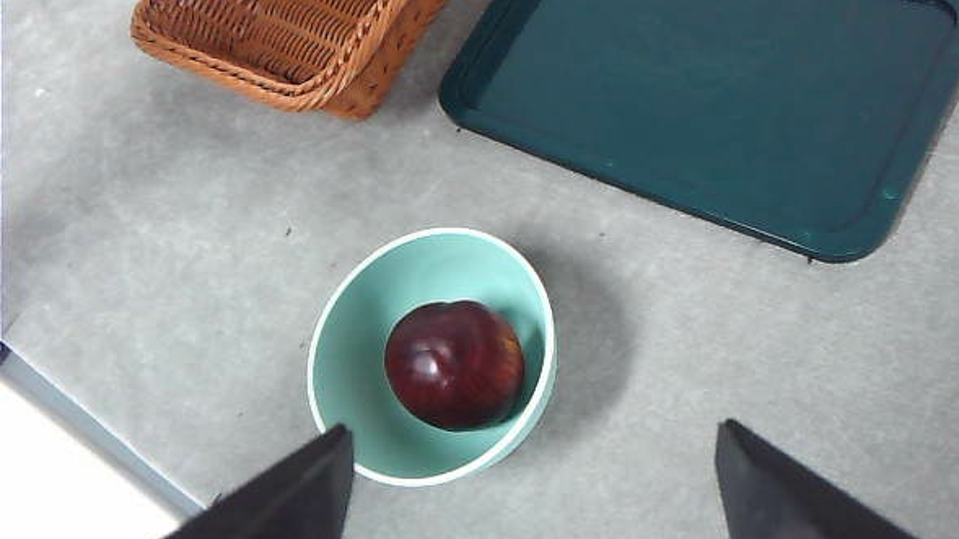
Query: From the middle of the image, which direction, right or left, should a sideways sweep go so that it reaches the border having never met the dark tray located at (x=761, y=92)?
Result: left
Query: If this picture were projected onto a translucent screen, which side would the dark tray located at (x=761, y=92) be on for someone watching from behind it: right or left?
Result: left
